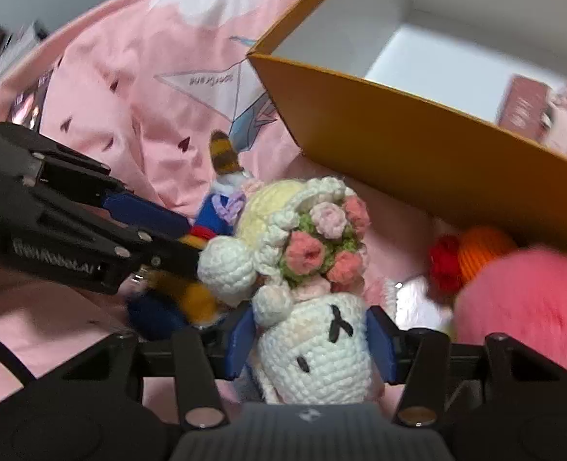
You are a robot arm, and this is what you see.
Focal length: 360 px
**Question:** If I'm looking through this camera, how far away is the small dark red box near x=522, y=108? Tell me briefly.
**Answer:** Looks like 151 millimeters.

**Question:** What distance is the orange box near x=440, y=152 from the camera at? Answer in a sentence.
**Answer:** It's 167 millimeters away.

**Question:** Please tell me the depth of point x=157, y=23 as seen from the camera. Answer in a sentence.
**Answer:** It's roughly 280 millimeters from the lens.

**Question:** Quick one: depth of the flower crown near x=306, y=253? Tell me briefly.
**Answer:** About 129 millimeters from the camera.

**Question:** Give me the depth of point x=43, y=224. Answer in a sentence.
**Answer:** The camera is 130 millimeters from point x=43, y=224.

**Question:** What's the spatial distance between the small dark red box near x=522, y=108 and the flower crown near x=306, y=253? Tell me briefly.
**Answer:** roughly 137 millimeters

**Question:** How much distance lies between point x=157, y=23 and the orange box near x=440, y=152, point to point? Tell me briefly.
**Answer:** Roughly 270 millimeters.

